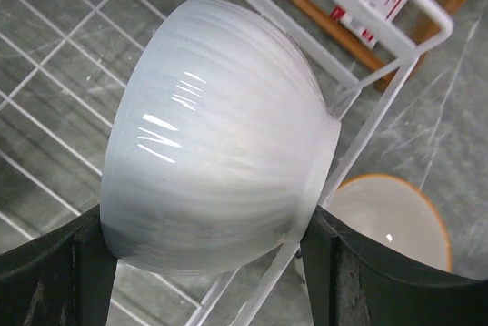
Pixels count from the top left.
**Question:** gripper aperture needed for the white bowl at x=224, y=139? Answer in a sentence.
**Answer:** In reality, the white bowl at x=224, y=139 is 7.1 cm wide.

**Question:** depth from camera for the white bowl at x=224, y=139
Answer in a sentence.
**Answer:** The depth of the white bowl at x=224, y=139 is 10.7 cm.

